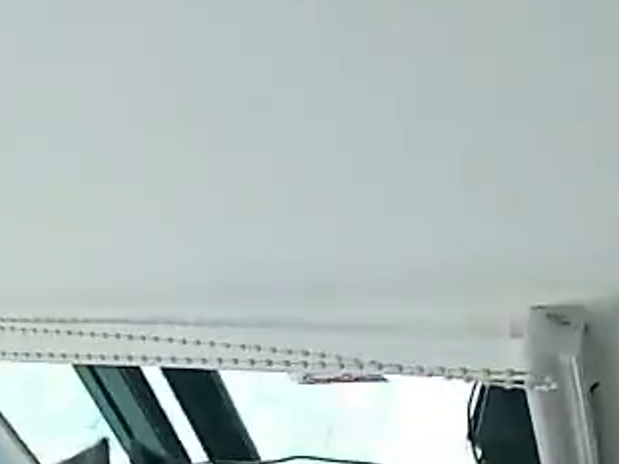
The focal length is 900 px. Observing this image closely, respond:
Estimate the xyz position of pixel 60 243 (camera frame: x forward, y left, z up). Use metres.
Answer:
(0.622, 0.176, -0.008)

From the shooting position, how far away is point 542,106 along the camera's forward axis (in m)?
0.46

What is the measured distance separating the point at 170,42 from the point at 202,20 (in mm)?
26

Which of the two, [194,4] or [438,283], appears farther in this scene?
[438,283]

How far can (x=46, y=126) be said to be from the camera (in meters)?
0.57

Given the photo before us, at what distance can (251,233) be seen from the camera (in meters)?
0.56

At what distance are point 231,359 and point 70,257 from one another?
13.6cm

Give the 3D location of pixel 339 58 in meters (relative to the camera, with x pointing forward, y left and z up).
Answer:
(0.479, -0.015, 0.089)

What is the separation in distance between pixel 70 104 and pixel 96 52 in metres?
0.04

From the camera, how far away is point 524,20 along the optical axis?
0.44m

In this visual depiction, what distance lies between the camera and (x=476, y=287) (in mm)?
534

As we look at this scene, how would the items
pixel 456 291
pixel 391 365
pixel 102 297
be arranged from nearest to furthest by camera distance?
pixel 456 291 < pixel 391 365 < pixel 102 297

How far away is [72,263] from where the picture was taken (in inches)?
24.78

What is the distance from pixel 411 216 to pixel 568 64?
0.12m

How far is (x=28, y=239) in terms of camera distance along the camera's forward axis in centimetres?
63.2

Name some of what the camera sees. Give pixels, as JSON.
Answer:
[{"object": "blind-edged window", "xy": [371, 435]}]

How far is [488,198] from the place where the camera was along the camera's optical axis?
499 millimetres

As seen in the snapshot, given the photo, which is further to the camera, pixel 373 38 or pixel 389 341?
pixel 389 341
